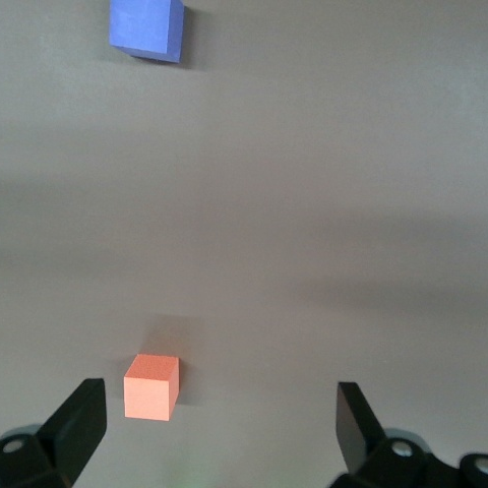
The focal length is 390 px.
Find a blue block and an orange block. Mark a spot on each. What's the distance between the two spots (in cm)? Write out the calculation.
Blue block: at (144, 25), depth ≈ 39.1 cm
Orange block: at (151, 385), depth ≈ 51.3 cm
Offset in the image plane ≈ 40.5 cm
Depth offset = 51.3 − 39.1 = 12.2 cm
Straight-line distance = √(offset in the image plane² + depth offset²) = √(40.5² + 12.2²) = 42.3 cm
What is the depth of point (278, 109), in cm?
46.5
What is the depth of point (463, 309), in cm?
52.9
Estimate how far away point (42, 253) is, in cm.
52.9
